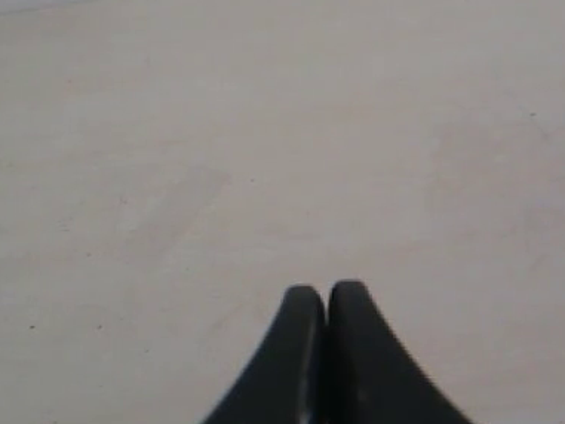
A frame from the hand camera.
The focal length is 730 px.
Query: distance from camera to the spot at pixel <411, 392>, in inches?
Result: 3.4 in or so.
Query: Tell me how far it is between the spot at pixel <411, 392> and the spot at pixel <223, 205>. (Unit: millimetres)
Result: My estimate is 331 mm.
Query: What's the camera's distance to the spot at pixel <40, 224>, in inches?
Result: It's roughly 16.6 in from the lens.
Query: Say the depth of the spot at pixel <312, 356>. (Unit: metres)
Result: The depth is 0.094 m.
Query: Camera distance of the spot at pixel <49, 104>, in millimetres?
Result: I'd say 532 mm.
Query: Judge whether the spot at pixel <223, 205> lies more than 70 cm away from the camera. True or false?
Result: false
